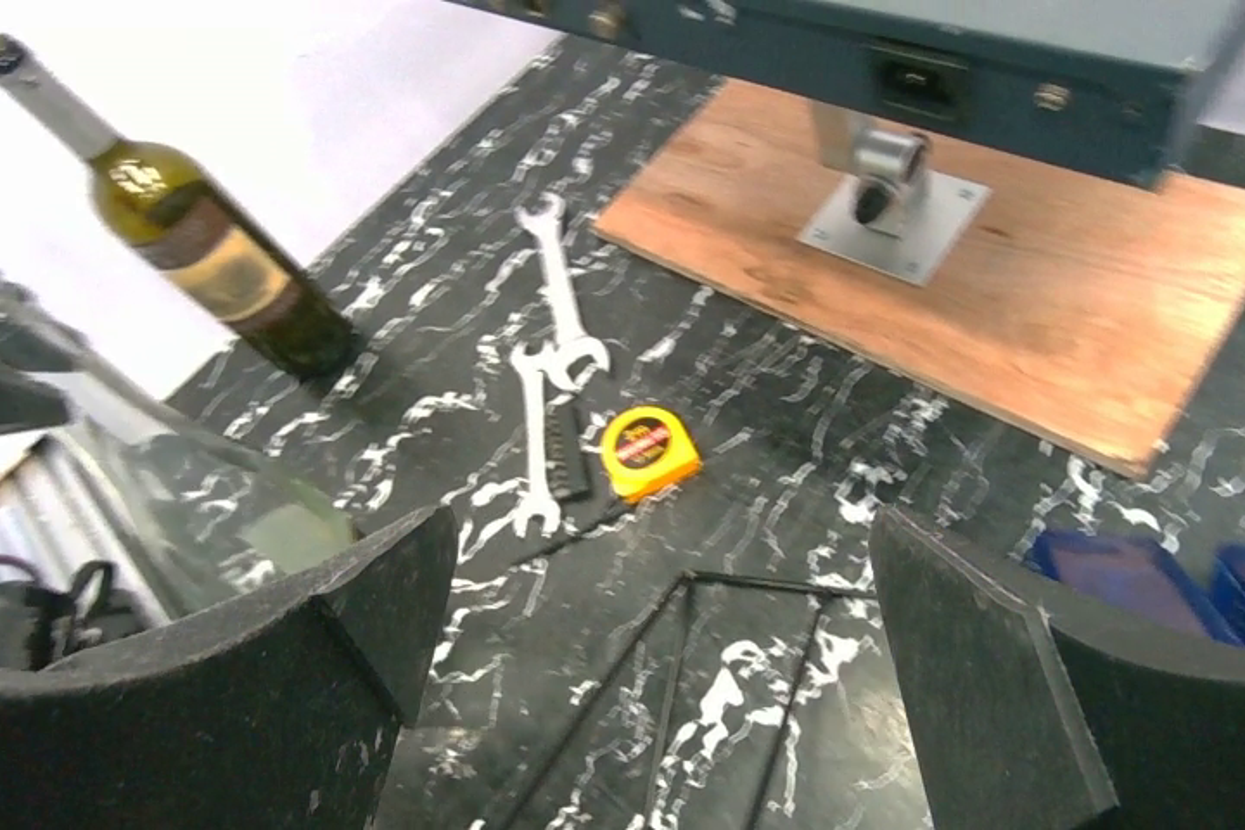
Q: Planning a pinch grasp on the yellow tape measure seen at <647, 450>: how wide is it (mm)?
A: Approximately 57 mm.
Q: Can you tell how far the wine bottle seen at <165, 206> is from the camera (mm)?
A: Approximately 493 mm.
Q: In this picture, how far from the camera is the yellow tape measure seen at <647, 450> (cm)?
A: Approximately 49 cm.
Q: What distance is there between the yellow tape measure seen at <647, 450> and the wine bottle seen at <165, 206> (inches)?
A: Approximately 14 in.
